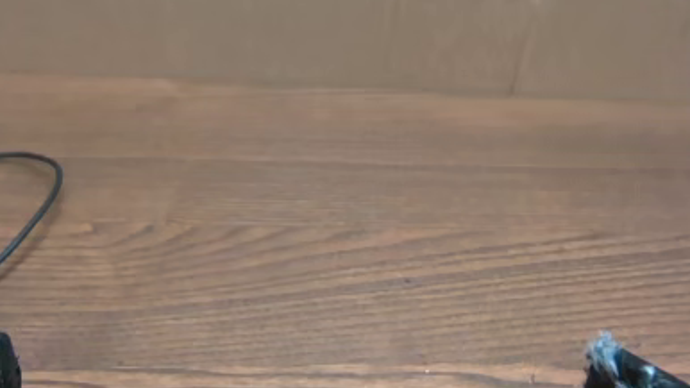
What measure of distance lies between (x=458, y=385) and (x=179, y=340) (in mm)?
148

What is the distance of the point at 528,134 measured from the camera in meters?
0.572

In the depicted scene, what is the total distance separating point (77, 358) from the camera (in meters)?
0.289

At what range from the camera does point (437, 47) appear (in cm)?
61.0

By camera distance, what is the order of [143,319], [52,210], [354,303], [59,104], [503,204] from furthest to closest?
1. [59,104]
2. [503,204]
3. [52,210]
4. [354,303]
5. [143,319]

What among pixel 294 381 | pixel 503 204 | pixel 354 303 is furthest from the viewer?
pixel 503 204

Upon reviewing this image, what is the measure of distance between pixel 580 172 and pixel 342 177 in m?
0.213

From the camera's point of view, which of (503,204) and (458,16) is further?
(458,16)

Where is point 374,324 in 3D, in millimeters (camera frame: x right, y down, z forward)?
(16, 74, 337)

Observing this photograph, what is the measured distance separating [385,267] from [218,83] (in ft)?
1.006

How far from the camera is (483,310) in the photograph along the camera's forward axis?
0.358 metres

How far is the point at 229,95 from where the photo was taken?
56.7 cm

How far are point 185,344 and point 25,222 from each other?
153mm

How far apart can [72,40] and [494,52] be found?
1.425 feet

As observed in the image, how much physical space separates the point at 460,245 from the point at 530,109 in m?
0.275

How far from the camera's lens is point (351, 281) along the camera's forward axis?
0.364m

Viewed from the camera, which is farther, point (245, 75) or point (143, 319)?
point (245, 75)

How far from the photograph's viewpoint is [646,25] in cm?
63.1

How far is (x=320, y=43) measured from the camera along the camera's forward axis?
59.0cm

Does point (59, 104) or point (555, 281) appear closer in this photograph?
point (555, 281)

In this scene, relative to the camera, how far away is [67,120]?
48.9cm

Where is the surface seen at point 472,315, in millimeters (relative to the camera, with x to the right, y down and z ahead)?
(75, 71, 353)

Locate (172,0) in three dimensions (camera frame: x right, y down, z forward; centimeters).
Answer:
(-16.8, -18.8, 54.5)
